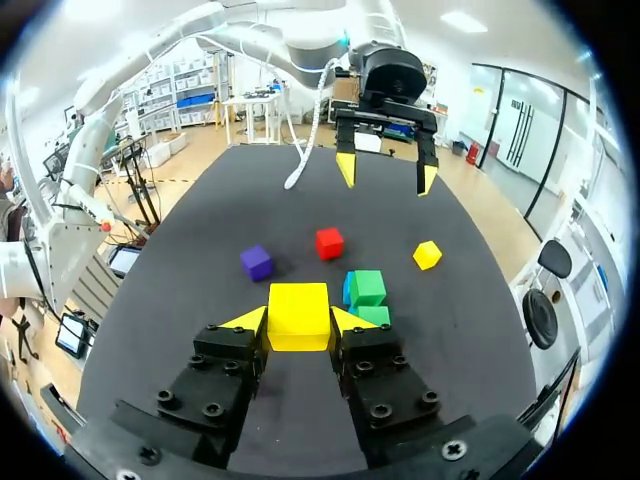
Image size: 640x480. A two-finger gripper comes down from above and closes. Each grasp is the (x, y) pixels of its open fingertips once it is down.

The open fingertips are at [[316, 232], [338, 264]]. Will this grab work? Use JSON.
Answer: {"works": true}

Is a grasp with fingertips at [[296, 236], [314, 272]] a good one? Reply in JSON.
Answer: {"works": false, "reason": "misses"}

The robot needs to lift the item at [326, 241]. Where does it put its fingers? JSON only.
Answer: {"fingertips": [[310, 251], [344, 244]]}

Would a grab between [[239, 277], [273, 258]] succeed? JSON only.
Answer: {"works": true}

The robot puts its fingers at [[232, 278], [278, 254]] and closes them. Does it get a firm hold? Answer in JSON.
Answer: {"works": true}

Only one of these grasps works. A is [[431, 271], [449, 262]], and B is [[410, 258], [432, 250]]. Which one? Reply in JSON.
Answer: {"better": "B", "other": "slips"}

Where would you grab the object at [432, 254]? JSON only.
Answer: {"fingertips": [[408, 244], [437, 277]]}

